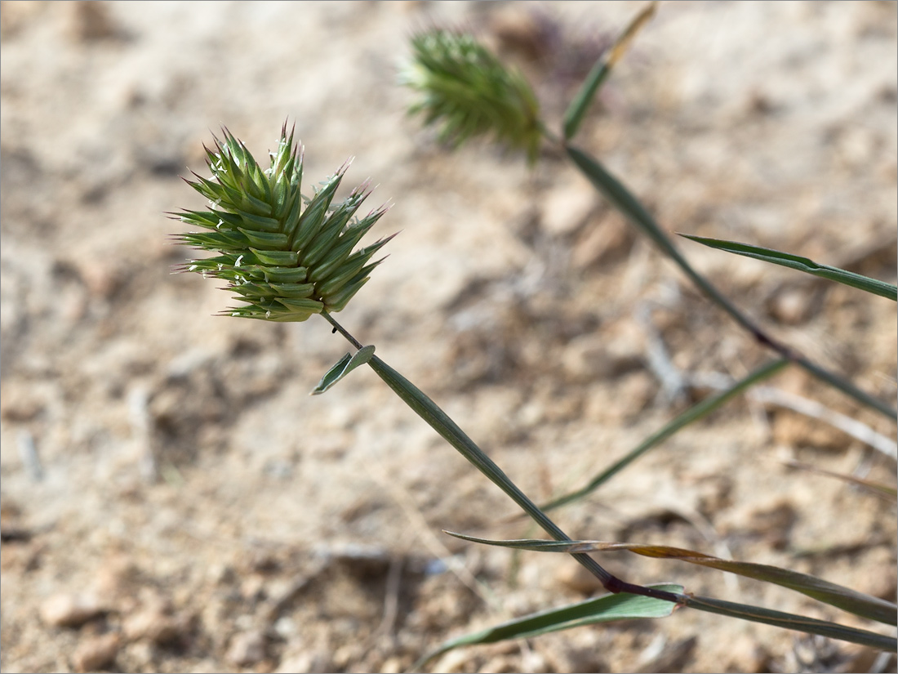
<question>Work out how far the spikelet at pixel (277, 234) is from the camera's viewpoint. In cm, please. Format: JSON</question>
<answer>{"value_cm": 11.0}</answer>
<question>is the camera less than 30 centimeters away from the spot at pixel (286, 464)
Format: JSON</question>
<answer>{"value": true}</answer>
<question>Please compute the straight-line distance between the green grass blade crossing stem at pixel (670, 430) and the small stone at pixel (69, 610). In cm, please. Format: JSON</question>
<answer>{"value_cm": 7.6}</answer>
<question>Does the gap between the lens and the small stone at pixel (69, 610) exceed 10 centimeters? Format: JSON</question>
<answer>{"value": true}</answer>
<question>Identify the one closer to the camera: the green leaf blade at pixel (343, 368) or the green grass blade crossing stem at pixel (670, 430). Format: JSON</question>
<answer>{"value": "green leaf blade"}</answer>
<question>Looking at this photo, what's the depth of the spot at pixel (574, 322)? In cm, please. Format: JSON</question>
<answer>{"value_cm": 20.6}</answer>
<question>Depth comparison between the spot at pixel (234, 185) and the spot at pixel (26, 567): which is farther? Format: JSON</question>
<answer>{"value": "spot at pixel (26, 567)"}</answer>
